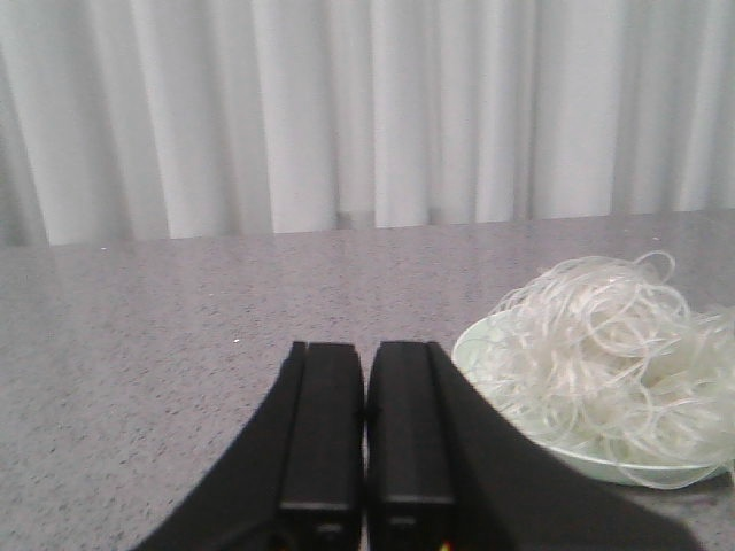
From where the camera stands, is the spot at pixel x=538, y=303 or the spot at pixel x=408, y=145 closer?

The spot at pixel x=538, y=303.

Is the spot at pixel x=663, y=131 more than 60 cm from where the picture was taken?

Yes

I'm wondering how far the spot at pixel x=339, y=139 is from the spot at pixel x=538, y=303.

Around 43.6 cm.

Give me the depth of the spot at pixel x=330, y=20.

Roughly 65.4 cm from the viewpoint.

Is the spot at pixel x=339, y=139 out past 100 cm from the camera?

No

Depth estimate for the spot at pixel x=260, y=375, please.

The camera is 40.5 cm from the spot at pixel x=260, y=375.

Q: distance between the spot at pixel x=260, y=375 and the spot at pixel x=330, y=20?

I get 43.6 cm.

